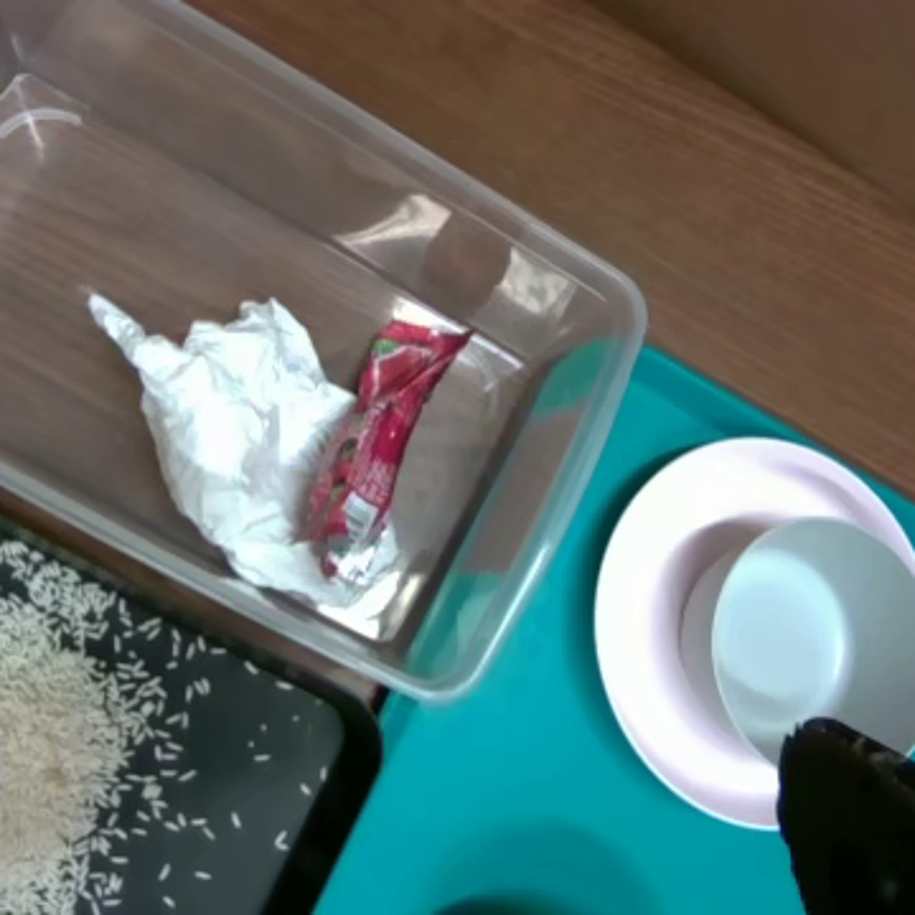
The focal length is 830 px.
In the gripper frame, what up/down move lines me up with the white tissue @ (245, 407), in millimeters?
60mm down
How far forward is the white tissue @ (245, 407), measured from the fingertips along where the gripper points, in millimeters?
Around 250mm
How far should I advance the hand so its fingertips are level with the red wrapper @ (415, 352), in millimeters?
Around 309mm
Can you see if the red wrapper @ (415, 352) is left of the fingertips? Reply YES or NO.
NO
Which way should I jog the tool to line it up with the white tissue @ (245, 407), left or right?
Left
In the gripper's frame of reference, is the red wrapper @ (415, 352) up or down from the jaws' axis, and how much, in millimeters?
56mm down
